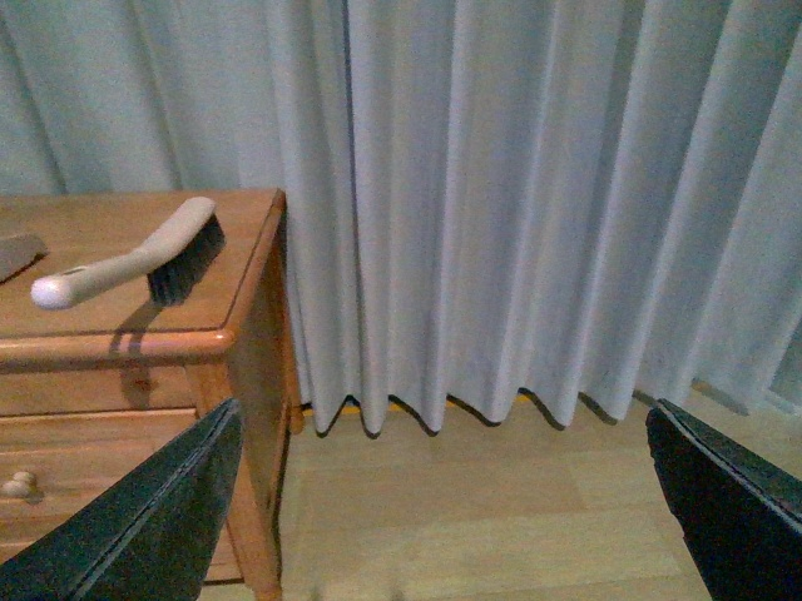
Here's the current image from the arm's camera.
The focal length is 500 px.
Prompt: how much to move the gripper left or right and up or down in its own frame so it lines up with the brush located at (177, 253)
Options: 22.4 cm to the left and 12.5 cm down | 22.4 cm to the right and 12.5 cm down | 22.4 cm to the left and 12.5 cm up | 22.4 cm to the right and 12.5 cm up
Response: 22.4 cm to the left and 12.5 cm down

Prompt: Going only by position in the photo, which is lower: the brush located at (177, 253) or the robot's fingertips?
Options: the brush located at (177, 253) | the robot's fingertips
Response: the robot's fingertips

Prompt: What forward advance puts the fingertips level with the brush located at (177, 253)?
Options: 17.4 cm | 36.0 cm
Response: 36.0 cm

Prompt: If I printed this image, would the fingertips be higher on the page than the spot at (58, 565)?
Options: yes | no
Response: yes

